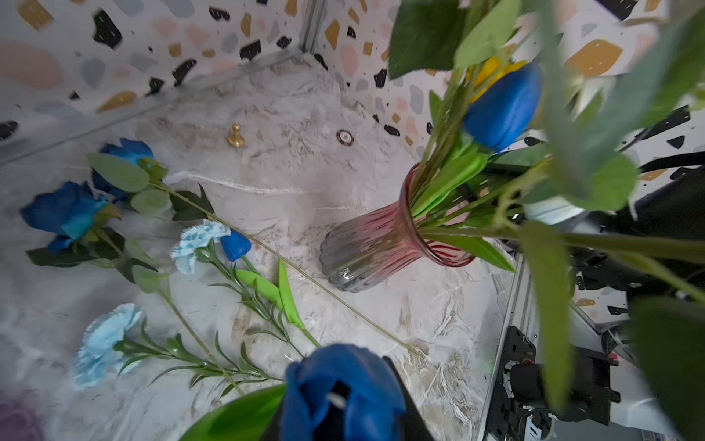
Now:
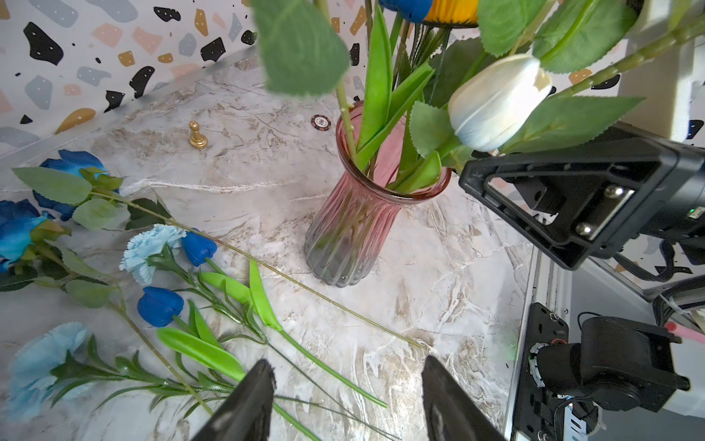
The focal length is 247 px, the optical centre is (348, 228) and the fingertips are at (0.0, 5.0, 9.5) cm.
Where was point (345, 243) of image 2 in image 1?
[367, 258]
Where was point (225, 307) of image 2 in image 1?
[255, 303]
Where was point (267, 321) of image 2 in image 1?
[292, 319]
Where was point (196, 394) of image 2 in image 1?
[229, 377]
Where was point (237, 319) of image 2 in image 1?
[265, 315]
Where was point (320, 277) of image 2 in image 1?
[338, 283]
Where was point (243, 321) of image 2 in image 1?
[270, 318]
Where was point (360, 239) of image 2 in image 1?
[379, 257]
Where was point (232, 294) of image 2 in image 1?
[262, 291]
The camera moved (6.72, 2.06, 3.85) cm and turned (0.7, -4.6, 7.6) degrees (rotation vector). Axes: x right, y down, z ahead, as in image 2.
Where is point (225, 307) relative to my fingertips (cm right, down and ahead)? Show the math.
In image 1: (255, 303)
Lens distortion: small
Corrected for the turn = (255, 303) rotated by (-0.7, 4.6, -7.6) degrees = (287, 315)
Disparity in x = 287 − 225 = 62 px
Pixels from centre = 287 − 348 = -61 px
Depth = (focal length × move right − pixels from centre × move ahead) / disparity = (247 × 6.72 − (-61) × 3.85) / 62 = (1659.84 − (-234.85)) / 62 = 1894.69 / 62 = 30.6 cm
Right of the camera ≈ -15.2 cm
Down from the camera ≈ 9.0 cm
Offset = (right, down, depth) − fingertips = (-15.2, 9.0, 30.6) − (0.0, 5.0, 9.5) = (-15.2, 4.0, 21.1) cm
Between the fingers? no
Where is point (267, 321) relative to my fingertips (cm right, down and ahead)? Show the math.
In image 1: (292, 319)
Lens distortion: small
Corrected for the turn = (292, 319) rotated by (-0.7, 4.6, -7.6) degrees = (325, 327)
Disparity in x = 325 − 267 = 58 px
Pixels from centre = 325 − 348 = -23 px
Depth = (focal length × move right − pixels from centre × move ahead) / disparity = (247 × 6.72 − (-23) × 3.85) / 58 = (1659.84 − (-88.55)) / 58 = 1748.39 / 58 = 30.1 cm
Right of the camera ≈ -9.9 cm
Down from the camera ≈ 10.5 cm
Offset = (right, down, depth) − fingertips = (-9.9, 10.5, 30.1) − (0.0, 5.0, 9.5) = (-9.9, 5.5, 20.6) cm
Between the fingers? no
